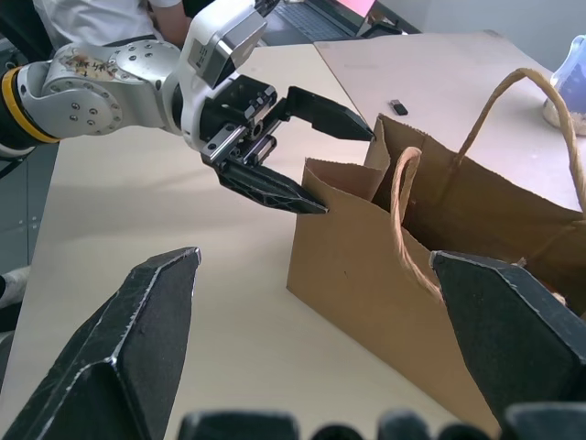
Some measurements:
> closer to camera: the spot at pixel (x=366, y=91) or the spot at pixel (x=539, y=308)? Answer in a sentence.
The spot at pixel (x=539, y=308) is nearer the lens.
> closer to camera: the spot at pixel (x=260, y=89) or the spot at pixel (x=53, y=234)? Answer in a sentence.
The spot at pixel (x=260, y=89) is nearer the lens.
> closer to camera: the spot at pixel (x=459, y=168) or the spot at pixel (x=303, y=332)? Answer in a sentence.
The spot at pixel (x=459, y=168) is nearer the lens.
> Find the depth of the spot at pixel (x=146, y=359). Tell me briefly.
6.5 centimetres or so.
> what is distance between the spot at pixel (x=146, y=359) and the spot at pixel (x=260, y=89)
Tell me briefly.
Best guess: 22.2 centimetres.
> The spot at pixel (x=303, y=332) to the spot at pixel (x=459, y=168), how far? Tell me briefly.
Approximately 16.9 centimetres.
